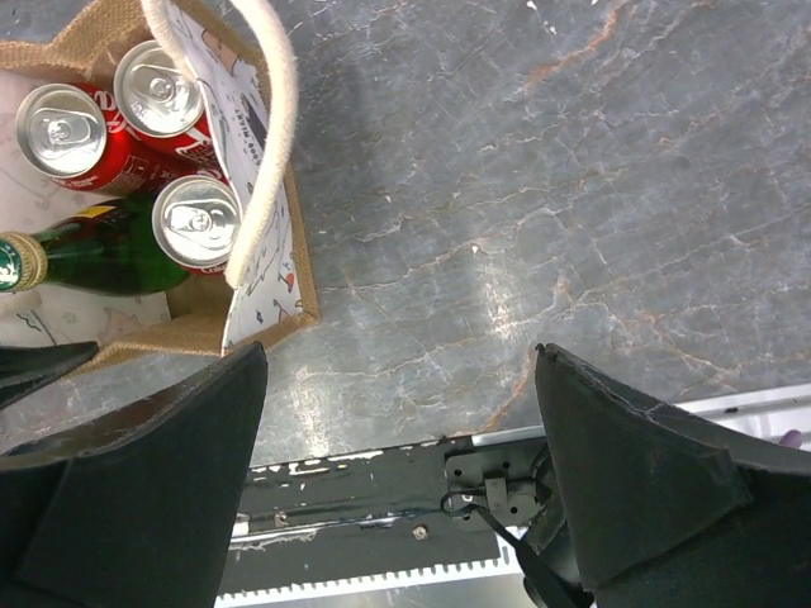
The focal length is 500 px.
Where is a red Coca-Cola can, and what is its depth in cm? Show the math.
Location: (74, 136)
Opposite edges: (63, 185), (123, 118)
Span in the image = √((123 - 63)² + (185 - 118)²) = 90 px
True span ≈ 5.4 cm
Depth = focal length · true span / span in the image = 500 · 5.4 / 90 = 30.0 cm
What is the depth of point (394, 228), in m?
0.396
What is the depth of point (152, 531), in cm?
8.2
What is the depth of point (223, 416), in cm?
11.4
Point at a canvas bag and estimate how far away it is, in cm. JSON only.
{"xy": [85, 53], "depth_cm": 26.3}
